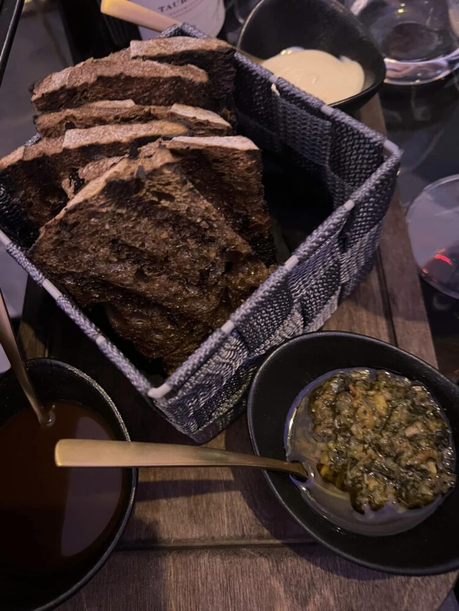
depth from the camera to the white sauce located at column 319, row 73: 40.6 centimeters.
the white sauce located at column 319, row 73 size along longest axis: 6.0 centimeters.
